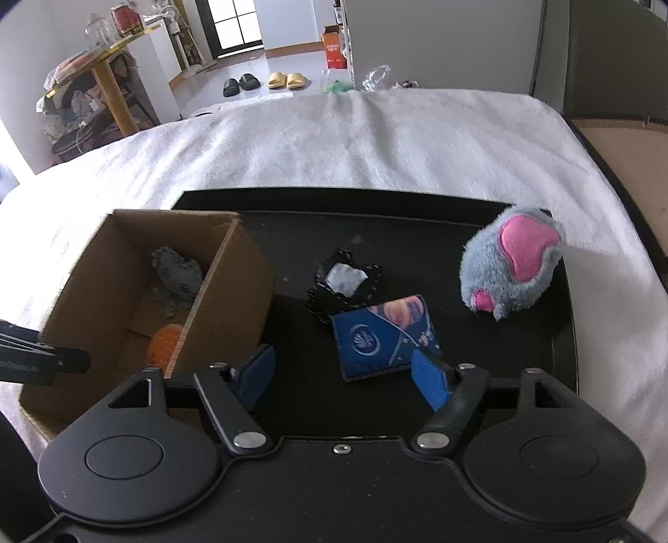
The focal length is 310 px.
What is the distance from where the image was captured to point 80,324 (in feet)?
0.613

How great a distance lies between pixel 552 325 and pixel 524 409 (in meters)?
0.190

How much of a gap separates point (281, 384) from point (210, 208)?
222 millimetres

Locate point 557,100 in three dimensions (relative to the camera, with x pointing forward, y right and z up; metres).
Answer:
(0.949, 0.943, 0.768)

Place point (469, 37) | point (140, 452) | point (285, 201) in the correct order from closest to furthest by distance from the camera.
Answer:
point (140, 452) < point (285, 201) < point (469, 37)

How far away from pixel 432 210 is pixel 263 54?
2757 millimetres

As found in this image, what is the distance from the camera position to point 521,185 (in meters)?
0.306

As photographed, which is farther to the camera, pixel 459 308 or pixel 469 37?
pixel 469 37

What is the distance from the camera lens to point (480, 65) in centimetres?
107.7

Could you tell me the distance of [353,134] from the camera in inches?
15.91

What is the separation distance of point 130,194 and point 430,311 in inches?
19.19

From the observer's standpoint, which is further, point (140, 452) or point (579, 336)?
point (579, 336)

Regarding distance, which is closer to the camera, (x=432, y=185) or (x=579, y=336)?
(x=579, y=336)

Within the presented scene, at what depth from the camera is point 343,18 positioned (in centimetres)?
112.2

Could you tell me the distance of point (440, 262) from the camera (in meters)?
0.256

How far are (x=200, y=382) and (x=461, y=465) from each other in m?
0.073

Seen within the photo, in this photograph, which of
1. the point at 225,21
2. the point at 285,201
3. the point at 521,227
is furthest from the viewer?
the point at 225,21

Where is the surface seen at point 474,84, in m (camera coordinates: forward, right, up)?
(1.168, 0.627, 0.905)

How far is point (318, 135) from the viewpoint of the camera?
0.416 metres

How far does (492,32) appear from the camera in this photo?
92.6 cm

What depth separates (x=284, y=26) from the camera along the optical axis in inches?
71.91

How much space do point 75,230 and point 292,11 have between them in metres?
2.340

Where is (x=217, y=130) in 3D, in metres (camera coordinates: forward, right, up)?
(0.481, -0.222, 0.260)
